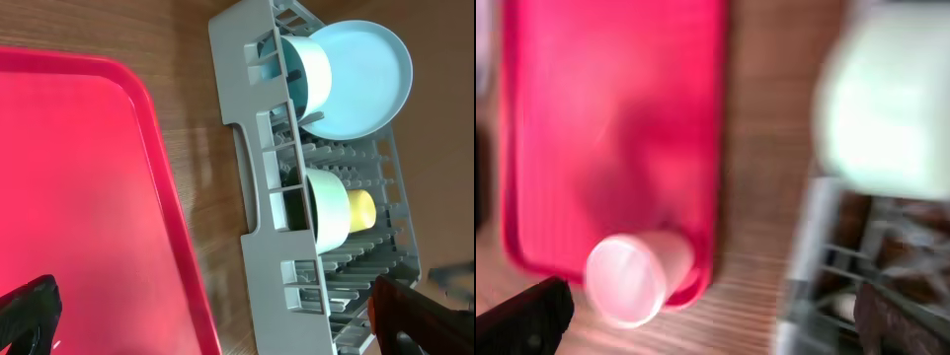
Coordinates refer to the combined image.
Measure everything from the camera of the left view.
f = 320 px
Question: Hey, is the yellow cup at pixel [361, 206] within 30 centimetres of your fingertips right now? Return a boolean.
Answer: false

